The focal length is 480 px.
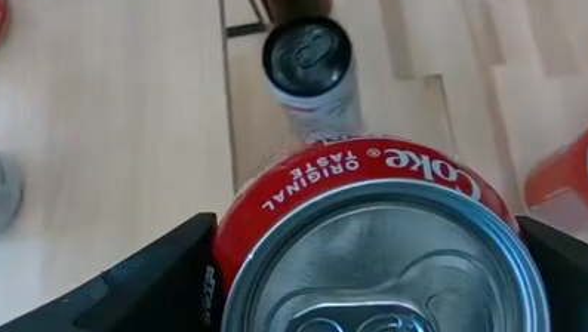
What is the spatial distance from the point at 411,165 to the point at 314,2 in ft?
1.18

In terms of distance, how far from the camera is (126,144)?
0.986 ft

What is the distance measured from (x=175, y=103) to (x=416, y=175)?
246mm

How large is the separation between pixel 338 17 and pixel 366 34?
3.3 centimetres

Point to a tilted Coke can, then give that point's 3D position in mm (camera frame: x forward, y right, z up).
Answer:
(372, 270), at (76, 13, -17)

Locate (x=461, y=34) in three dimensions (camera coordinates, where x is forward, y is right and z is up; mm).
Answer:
(429, 154, 121)

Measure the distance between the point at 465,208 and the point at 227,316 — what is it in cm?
4.1

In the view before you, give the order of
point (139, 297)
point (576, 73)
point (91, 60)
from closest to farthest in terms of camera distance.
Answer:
point (139, 297)
point (91, 60)
point (576, 73)

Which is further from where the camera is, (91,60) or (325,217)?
(91,60)

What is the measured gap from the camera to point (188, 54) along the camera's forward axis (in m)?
0.31

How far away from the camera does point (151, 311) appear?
0.237 feet

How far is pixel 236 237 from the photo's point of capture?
0.08 m

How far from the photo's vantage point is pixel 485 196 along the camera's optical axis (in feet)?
0.25

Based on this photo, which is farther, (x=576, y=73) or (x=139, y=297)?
(x=576, y=73)

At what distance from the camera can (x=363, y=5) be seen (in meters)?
0.45

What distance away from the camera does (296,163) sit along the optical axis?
0.08 metres

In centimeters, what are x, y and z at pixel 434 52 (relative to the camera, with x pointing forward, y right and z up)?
(43.0, 12.9, 10.4)

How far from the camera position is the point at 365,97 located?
433 millimetres
